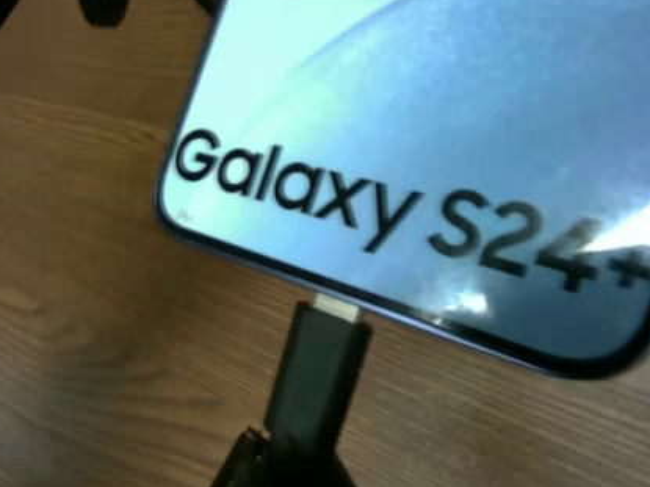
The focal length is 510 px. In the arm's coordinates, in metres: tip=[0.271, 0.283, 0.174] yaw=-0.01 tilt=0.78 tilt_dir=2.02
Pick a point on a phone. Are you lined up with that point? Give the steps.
Phone: pixel (448, 151)
Where the gripper would land if it went straight down: (440, 425)
Gap right in the image ≈ 0.035 m
Gap up in the image ≈ 0.041 m
Image right, in the arm's axes = (cos(yaw), sin(yaw)) = (cos(-0.01), sin(-0.01)) = (1.000, -0.010)
Image up, in the arm's axes = (-sin(yaw), cos(yaw)) = (0.010, 1.000)
Move = gap right · image right + gap up · image up = 0.035 · (1.000, -0.010) + 0.041 · (0.010, 1.000) = (0.035, 0.041) m
Target = tip + move = (0.271, 0.283) + (0.035, 0.041) = (0.306, 0.324) m
Length of the move = √(0.035² + 0.041²) = 0.054 m
Lined up (within 0.02 m)? 0.054 ≥ 0.02, so no
